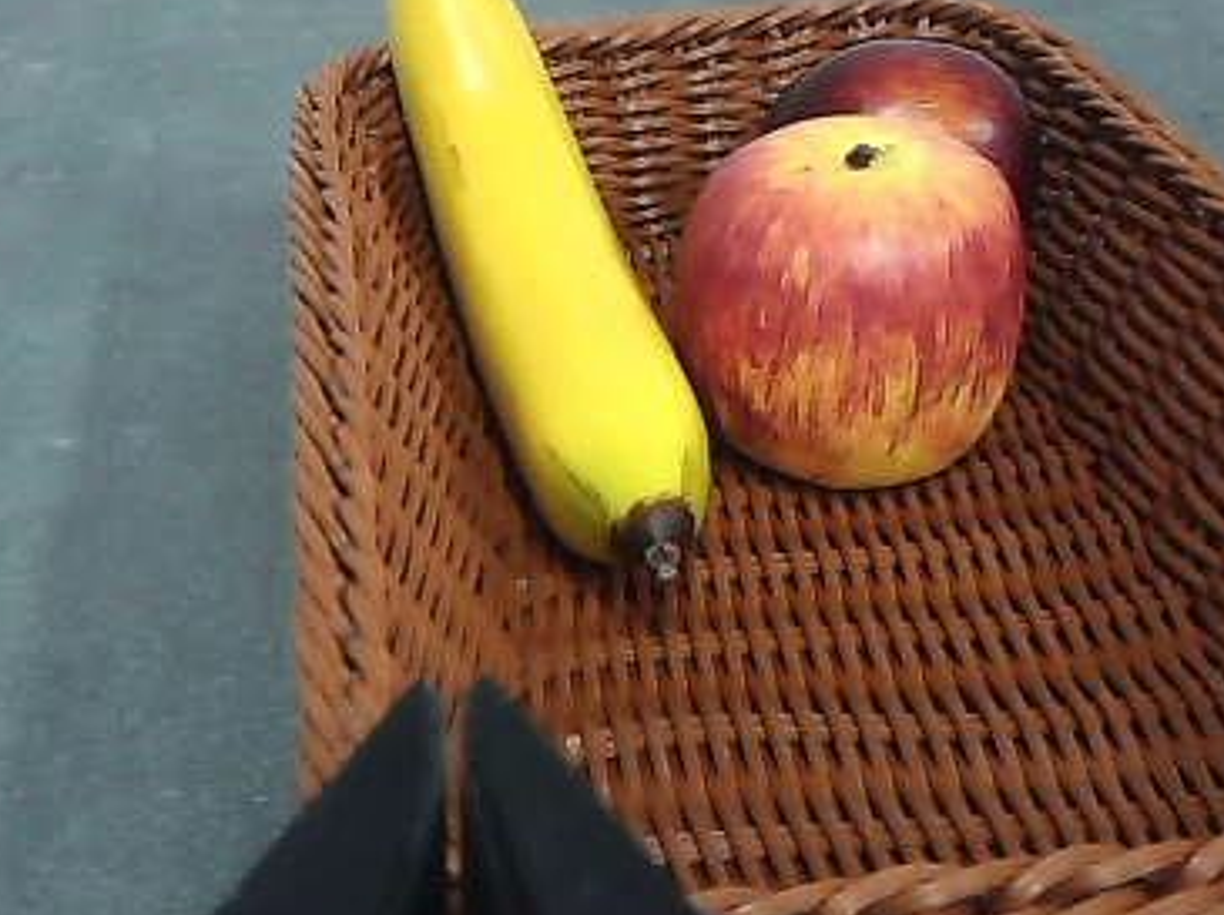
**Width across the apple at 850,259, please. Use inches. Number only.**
2.6

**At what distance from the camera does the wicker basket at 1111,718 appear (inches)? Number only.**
10.5

